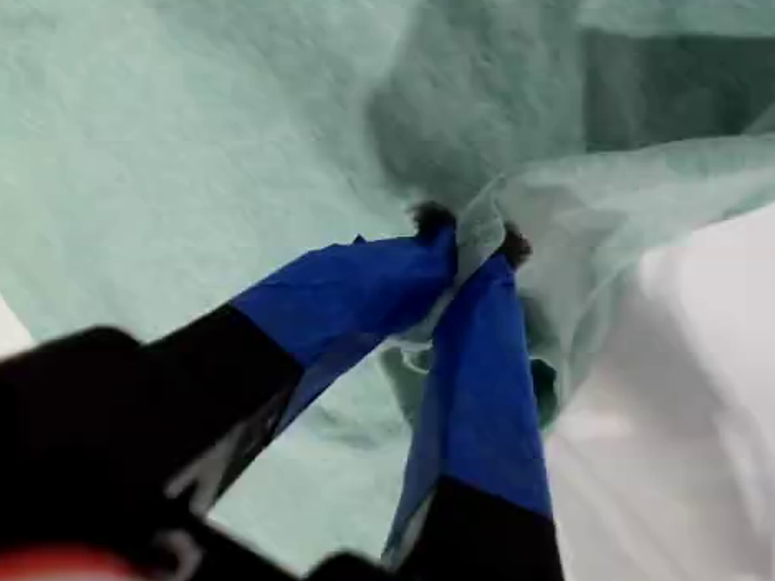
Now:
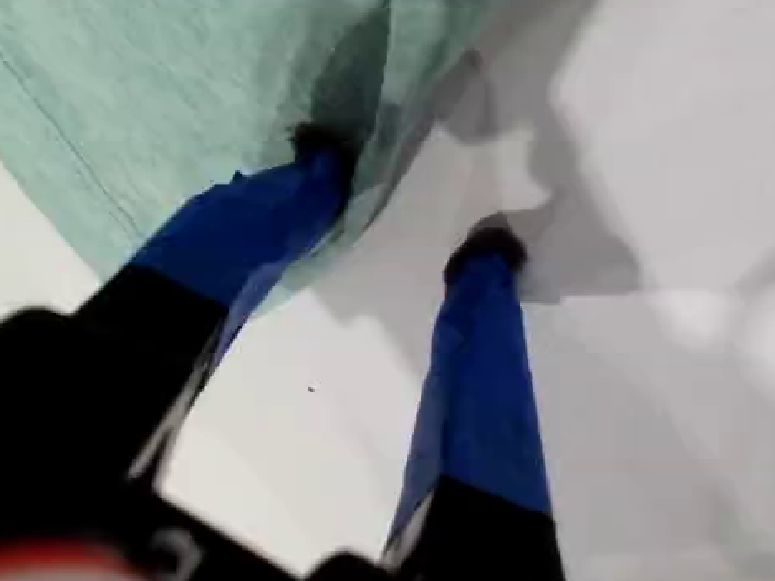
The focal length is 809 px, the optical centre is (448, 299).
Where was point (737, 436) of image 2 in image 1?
[603, 480]
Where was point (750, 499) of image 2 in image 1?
[619, 517]
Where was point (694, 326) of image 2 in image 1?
[569, 422]
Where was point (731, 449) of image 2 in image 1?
[602, 488]
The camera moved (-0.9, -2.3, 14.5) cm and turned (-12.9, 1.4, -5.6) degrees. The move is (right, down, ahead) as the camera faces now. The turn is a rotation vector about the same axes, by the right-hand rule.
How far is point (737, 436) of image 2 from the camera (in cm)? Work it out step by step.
Same point in image 1: (603, 480)
Lens distortion: small
With the camera's turn undone = (603, 480) rotated by (12.9, -1.4, 5.6) degrees = (570, 308)
Parallax in x = 570 − 737 = -167 px
Pixels from centre = 570 − 448 = 122 px
Depth = (focal length × move right − pixels from centre × move ahead) ÷ parallax = (809 × (-0.9) − 122 × 14.5) ÷ (-167) = (-728.1 − 1769) ÷ (-167) = -2497.1 ÷ (-167) = 15.0 cm
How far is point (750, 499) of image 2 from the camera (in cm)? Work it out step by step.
Same point in image 1: (619, 517)
Lens distortion: small
With the camera's turn undone = (619, 517) rotated by (12.9, -1.4, 5.6) degrees = (580, 343)
Parallax in x = 580 − 750 = -170 px
Pixels from centre = 580 − 448 = 132 px
Depth = (focal length × move right − pixels from centre × move ahead) ÷ parallax = (809 × (-0.9) − 132 × 14.5) ÷ (-170) = (-728.1 − 1914) ÷ (-170) = -2642.1 ÷ (-170) = 15.5 cm
